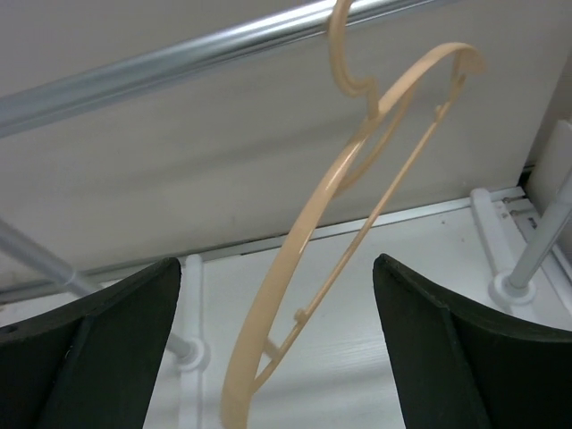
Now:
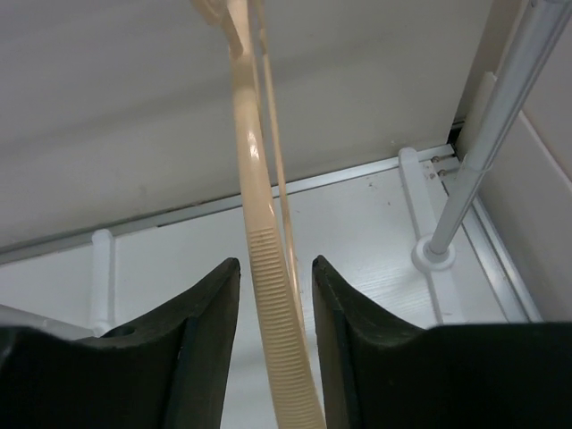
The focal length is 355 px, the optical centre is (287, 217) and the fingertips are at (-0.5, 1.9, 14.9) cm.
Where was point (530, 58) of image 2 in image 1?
out of view
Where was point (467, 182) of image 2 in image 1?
[557, 215]
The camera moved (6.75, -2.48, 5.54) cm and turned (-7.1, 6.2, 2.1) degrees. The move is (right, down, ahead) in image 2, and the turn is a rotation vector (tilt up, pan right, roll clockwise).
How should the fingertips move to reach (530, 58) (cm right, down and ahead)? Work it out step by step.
Same point in image 1: out of view, so can't triangulate
Estimated depth ≈ 20.6 cm
Right of the camera ≈ 14.3 cm
Down from the camera ≈ -9.4 cm
Offset = (right, down, depth) - fingertips = (14.3, -9.4, 20.6) - (-0.5, 1.9, 14.9) = (14.8, -11.3, 5.7) cm
Between the fingers? no
